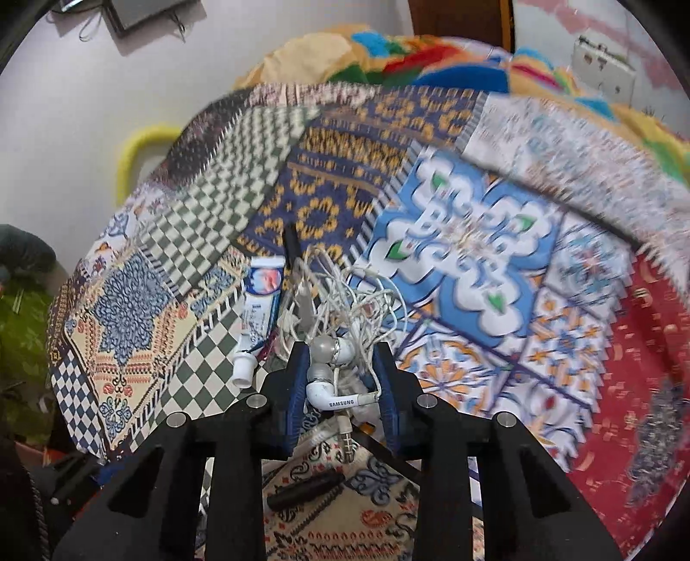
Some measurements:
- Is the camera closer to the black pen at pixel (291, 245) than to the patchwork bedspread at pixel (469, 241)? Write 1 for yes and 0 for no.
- 0
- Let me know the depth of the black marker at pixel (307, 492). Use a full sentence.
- The camera depth at the black marker at pixel (307, 492) is 12.2 centimeters.
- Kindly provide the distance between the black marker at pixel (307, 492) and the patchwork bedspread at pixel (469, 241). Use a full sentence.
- The vector from the black marker at pixel (307, 492) to the patchwork bedspread at pixel (469, 241) has a length of 20.3 centimeters.
